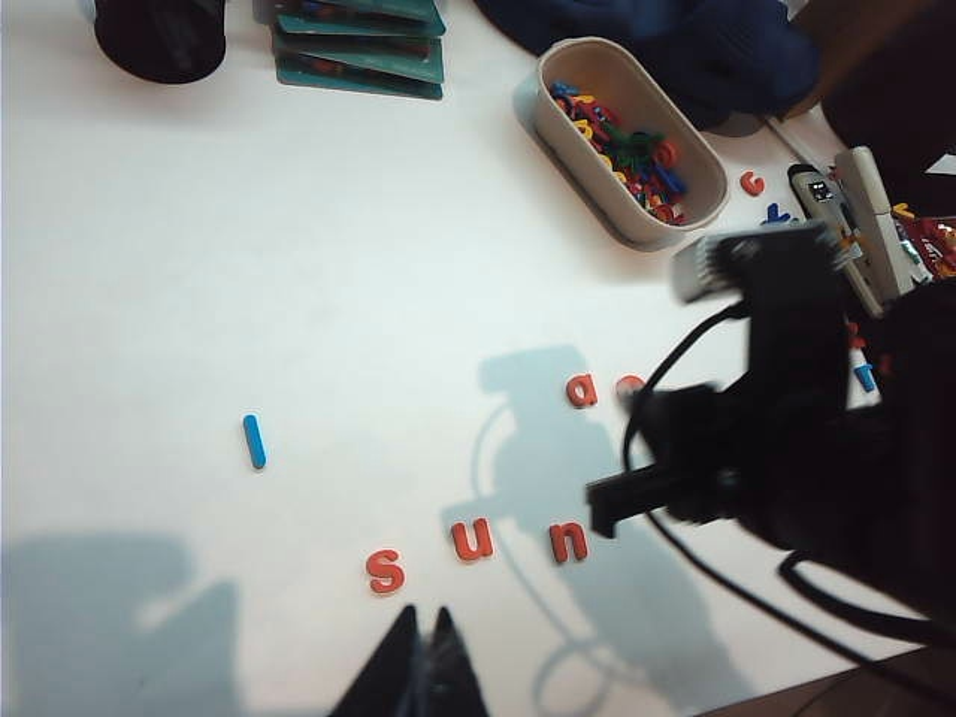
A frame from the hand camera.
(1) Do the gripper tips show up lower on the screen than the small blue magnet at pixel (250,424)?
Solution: Yes.
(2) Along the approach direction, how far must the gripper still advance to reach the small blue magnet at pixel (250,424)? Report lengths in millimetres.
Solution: 264mm.
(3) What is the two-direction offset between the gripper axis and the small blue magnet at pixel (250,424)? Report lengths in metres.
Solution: Left by 0.13m, down by 0.15m.
